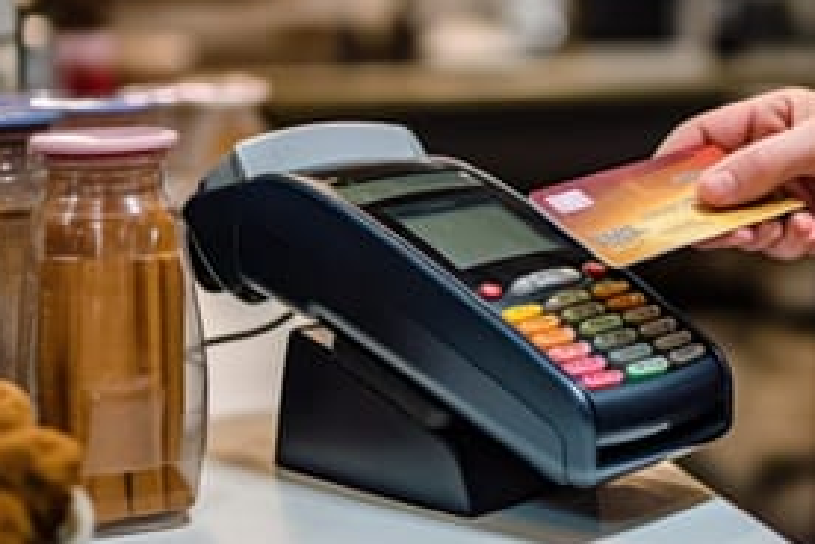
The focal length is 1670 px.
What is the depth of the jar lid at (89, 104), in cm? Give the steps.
Edge pixels: (29, 105), (151, 107)
Real size ≈ 8.7 cm
Apparent size = √((151 - 29)² + (107 - 105)²) = 122 px
Depth = focal length × real size / apparent size = 1670 × 8.7 / 122 = 119.1 cm
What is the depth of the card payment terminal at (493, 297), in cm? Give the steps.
Edge pixels: (240, 141), (700, 449)
Real size ≈ 27.6 cm
Apparent size = √((700 - 240)² + (449 - 141)²) = 554 px
Depth = focal length × real size / apparent size = 1670 × 27.6 / 554 = 83.2 cm
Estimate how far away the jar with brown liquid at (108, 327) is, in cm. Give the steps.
Edge pixels: (123, 126), (121, 529)
Real size ≈ 19.8 cm
Apparent size = √((123 - 121)² + (529 - 126)²) = 403 px
Depth = focal length × real size / apparent size = 1670 × 19.8 / 403 = 82.0 cm
